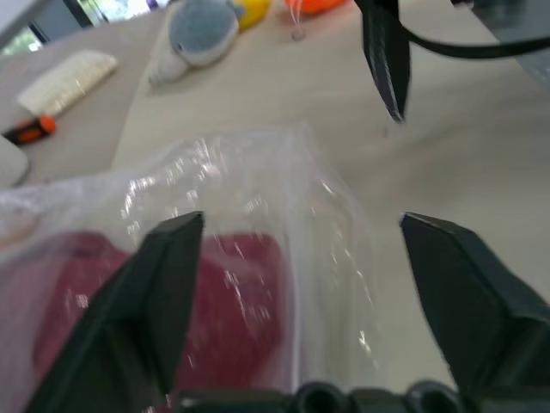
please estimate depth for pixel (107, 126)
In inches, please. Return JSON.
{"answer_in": 14.0}
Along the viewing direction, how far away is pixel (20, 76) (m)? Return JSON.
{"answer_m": 0.507}
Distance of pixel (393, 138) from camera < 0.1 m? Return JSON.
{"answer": false}
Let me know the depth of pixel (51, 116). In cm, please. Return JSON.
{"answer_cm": 39.3}
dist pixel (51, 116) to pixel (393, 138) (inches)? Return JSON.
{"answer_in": 15.1}
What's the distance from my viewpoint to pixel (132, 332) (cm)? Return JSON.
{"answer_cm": 6.4}
